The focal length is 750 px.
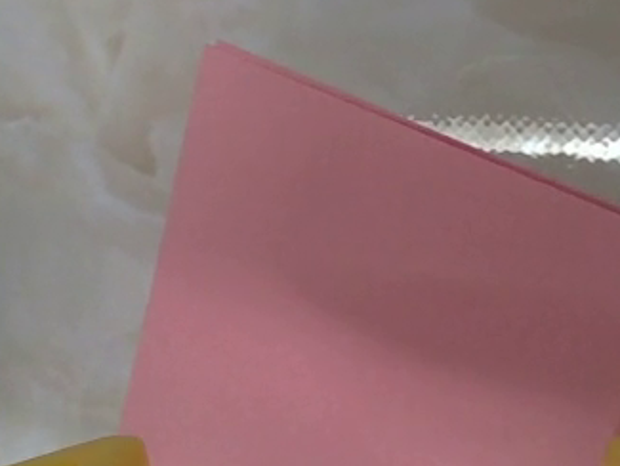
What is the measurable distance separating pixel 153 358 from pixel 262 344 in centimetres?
2.5

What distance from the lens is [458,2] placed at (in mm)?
97

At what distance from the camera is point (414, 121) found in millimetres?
103

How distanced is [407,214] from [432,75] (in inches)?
0.79

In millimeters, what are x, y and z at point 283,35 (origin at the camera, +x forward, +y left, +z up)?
(113, 4, 30)

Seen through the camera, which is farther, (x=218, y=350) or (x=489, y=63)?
(x=218, y=350)

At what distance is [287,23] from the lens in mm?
112

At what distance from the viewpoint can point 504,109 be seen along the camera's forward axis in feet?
0.316

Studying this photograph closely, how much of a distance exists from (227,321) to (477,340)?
0.044 meters

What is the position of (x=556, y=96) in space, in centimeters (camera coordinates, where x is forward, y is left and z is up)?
(9.2, -3.1, 1.7)

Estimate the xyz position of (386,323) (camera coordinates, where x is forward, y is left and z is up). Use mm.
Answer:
(112, -11, -13)

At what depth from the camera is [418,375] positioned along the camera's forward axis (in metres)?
0.111

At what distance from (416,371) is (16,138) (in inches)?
3.60

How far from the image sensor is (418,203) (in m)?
0.106

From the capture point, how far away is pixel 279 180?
4.64 inches

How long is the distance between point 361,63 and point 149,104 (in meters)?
0.042

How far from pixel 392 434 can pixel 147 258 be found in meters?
0.053

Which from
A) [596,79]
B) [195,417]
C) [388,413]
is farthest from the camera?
[195,417]

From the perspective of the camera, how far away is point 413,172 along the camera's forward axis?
10.5 cm

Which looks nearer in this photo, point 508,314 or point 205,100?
point 508,314

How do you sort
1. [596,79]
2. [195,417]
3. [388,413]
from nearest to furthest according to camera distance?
[596,79]
[388,413]
[195,417]

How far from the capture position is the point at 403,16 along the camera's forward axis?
0.333 ft

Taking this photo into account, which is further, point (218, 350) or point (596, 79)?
point (218, 350)
